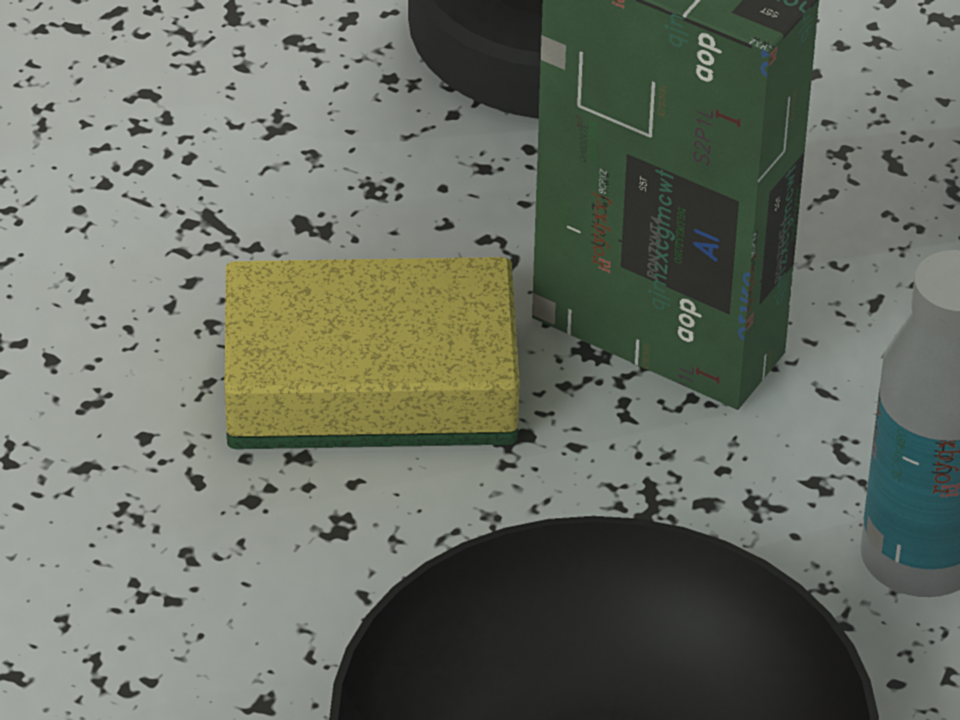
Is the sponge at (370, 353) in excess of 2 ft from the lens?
Yes
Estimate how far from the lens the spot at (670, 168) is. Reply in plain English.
The spot at (670, 168) sits about 4.8 ft away.
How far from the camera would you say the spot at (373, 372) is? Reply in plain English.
It's 4.9 ft away.
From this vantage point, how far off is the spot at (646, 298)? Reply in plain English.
Estimated at 5.0 ft.
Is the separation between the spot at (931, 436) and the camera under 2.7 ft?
No
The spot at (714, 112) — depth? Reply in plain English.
About 4.8 ft from the camera.
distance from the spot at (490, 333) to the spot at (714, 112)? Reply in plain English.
Around 0.4 ft.
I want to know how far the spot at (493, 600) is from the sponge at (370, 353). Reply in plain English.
0.4 ft or so.
